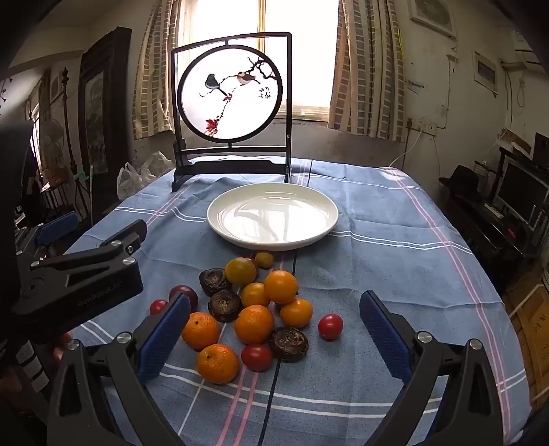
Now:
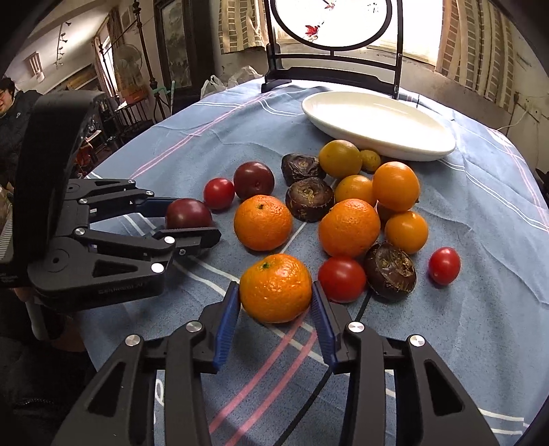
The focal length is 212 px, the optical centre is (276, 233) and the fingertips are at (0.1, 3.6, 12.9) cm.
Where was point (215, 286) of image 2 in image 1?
[181, 378]
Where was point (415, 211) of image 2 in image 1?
[303, 294]
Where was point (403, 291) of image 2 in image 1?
[298, 353]
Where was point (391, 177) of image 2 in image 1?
[276, 283]
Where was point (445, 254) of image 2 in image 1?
[328, 319]
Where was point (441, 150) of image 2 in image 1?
[321, 232]
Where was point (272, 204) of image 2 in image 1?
[202, 318]
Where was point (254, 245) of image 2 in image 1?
[199, 346]
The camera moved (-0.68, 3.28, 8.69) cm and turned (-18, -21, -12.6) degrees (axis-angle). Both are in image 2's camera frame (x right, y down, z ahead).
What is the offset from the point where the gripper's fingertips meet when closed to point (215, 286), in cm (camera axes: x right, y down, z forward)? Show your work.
Same point in image 1: (181, 378)
Lens distortion: too large to triangulate
Estimated depth ~ 14.5 cm
Right of the camera ~ -4.3 cm
Down from the camera ~ 3.8 cm
From the fingertips = (right, down, depth) - fingertips = (-4.3, 3.8, 14.5) - (0.1, 3.6, 12.9) = (-4.4, 0.2, 1.6) cm
Between the fingers? maybe
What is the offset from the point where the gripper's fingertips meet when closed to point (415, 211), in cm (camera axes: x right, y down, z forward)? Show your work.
Same point in image 1: (303, 294)
Lens distortion: too large to triangulate
Estimated depth ~ 17.6 cm
Right of the camera ~ 13.9 cm
Down from the camera ~ -2.2 cm
From the fingertips = (right, down, depth) - fingertips = (13.9, -2.2, 17.6) - (0.1, 3.6, 12.9) = (13.8, -5.8, 4.7) cm
Between the fingers? no
